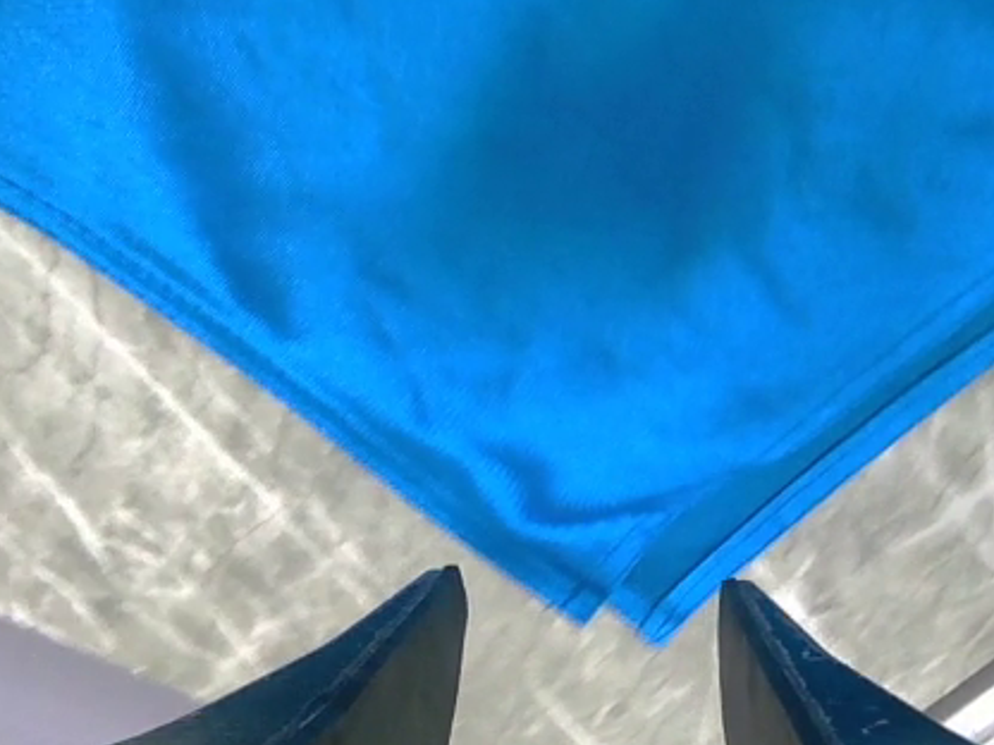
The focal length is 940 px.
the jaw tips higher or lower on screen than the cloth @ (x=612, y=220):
Lower.
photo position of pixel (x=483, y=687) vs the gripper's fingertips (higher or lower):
Lower.
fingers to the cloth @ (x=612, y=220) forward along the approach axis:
88 mm.
